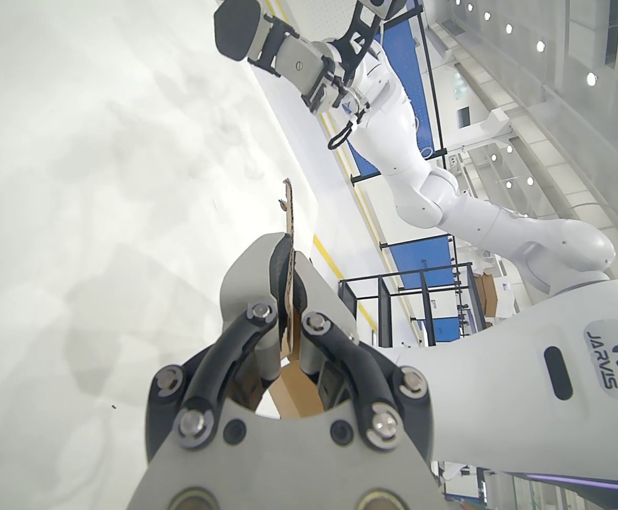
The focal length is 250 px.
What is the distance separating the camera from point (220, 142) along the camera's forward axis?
1.283 ft

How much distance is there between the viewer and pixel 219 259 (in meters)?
0.352

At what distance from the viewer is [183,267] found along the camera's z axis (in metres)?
0.294

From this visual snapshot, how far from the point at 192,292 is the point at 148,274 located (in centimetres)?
6.2

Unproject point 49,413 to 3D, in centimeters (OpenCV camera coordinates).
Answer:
(-19.2, 11.8, 15.7)

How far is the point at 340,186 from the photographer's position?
3095 mm

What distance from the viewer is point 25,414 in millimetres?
144

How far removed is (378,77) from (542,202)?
5.375 meters

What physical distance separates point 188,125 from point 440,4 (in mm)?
7173

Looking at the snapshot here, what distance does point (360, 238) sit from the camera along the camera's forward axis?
339.7cm

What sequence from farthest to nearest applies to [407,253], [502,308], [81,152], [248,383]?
[407,253] > [502,308] > [81,152] > [248,383]

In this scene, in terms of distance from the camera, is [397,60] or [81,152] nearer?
[81,152]

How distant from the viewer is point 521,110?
446.1cm

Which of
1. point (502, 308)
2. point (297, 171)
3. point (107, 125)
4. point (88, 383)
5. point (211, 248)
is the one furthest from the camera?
point (502, 308)

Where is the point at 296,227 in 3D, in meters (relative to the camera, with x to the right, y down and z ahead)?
(-0.030, -0.065, 0.604)

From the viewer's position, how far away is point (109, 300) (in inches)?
8.40

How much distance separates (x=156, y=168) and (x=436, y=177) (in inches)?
18.69

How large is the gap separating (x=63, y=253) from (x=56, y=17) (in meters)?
0.230

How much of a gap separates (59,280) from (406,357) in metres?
0.580

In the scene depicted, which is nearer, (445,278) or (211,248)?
(211,248)

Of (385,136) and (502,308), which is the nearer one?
(385,136)

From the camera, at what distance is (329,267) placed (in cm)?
234.9

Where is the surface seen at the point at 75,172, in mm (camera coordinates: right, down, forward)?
(-209, -74, 202)
